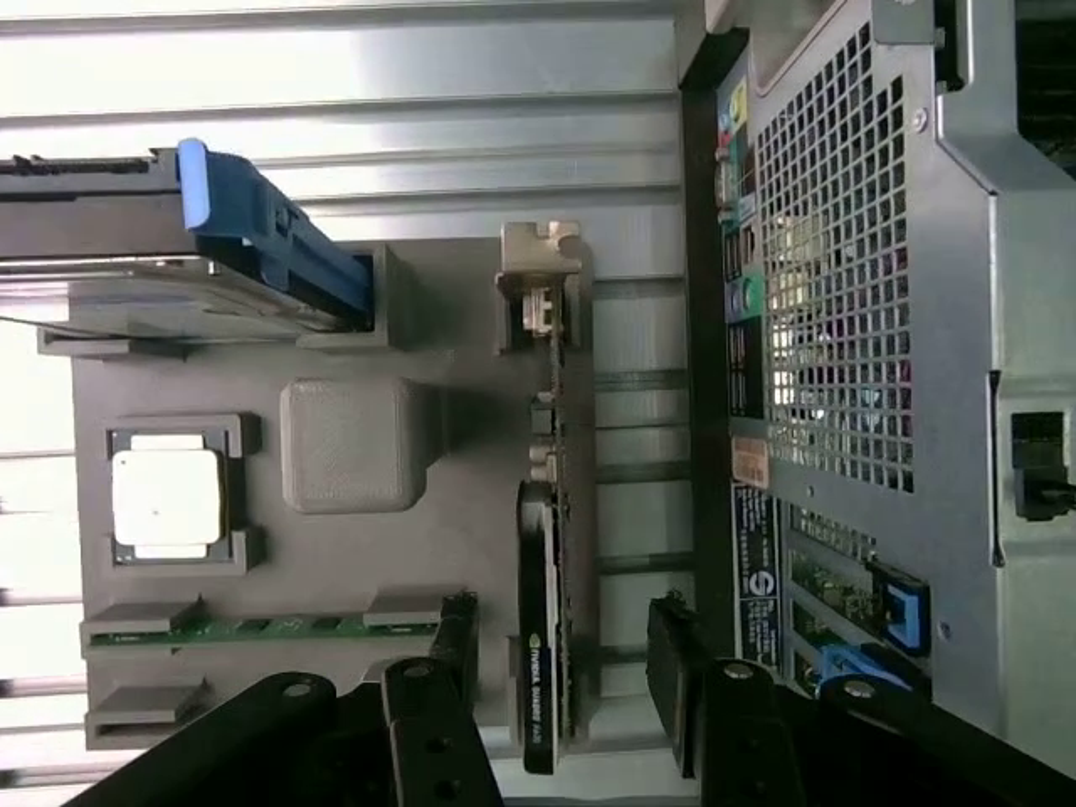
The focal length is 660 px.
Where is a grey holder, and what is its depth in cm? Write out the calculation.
Location: (362, 444)
Edge pixels: (360, 379), (360, 511)
Size in the image = 511 - 379 = 132 px
Real size ~ 2.8 cm
Distance from the camera = focal length * real size / size in the image = 660 * 2.8 / 132 = 14.0 cm
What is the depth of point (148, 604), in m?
0.271
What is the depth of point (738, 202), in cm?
24.4
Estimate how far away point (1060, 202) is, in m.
0.116
